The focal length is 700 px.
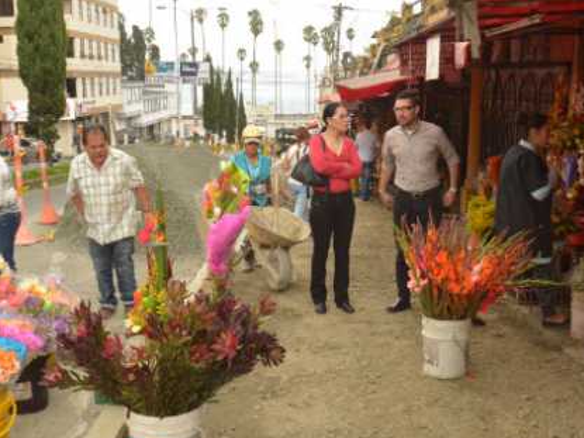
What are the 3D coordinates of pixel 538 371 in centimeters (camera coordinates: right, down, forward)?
(180, 111, 502)

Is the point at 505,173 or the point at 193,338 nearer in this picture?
the point at 193,338

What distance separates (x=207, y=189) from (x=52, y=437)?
2.59 metres

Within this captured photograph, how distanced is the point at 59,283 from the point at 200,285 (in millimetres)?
2504

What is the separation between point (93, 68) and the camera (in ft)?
183

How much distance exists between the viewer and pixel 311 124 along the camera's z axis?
13.3 meters

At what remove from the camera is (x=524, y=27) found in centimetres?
626

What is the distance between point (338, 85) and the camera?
14.7 m

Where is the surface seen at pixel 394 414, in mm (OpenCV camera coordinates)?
(647, 1232, 4361)

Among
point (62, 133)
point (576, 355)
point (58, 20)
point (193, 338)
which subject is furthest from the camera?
point (62, 133)

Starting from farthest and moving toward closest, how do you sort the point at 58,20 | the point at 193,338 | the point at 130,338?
1. the point at 58,20
2. the point at 130,338
3. the point at 193,338

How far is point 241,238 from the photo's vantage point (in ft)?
25.1

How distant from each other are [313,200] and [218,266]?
3.41 ft

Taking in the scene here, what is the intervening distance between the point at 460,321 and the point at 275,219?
10.4 ft

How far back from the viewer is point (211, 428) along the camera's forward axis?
14.1 feet

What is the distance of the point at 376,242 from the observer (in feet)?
33.9

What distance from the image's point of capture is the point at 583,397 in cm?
453

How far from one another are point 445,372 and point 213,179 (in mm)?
3044

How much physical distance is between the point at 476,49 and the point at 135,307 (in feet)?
7.74

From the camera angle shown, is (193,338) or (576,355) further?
(576,355)

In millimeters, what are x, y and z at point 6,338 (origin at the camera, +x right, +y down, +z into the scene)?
(-1551, 653, 3906)

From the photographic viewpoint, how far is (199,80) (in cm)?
7928

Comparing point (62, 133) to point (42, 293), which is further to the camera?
point (62, 133)
